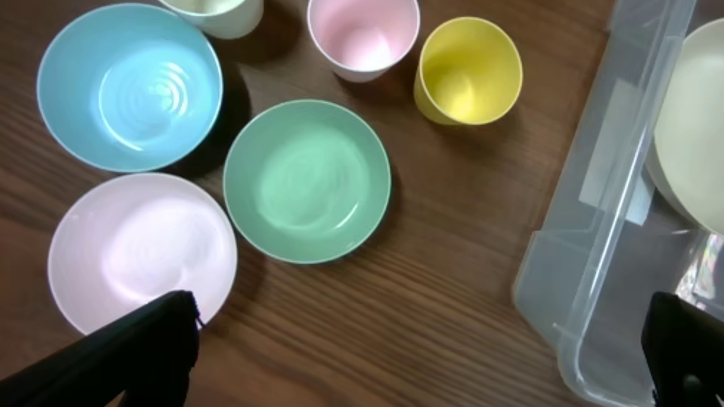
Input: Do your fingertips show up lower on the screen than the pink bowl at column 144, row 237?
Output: yes
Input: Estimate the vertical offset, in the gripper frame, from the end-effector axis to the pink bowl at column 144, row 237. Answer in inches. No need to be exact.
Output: 6 inches down
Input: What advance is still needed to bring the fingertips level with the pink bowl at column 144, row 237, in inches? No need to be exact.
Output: approx. 9 inches
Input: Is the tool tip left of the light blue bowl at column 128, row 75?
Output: no
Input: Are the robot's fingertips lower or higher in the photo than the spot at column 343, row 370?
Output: higher
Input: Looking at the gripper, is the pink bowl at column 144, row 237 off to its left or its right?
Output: left
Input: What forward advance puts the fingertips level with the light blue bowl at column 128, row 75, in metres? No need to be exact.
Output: approx. 0.28 metres
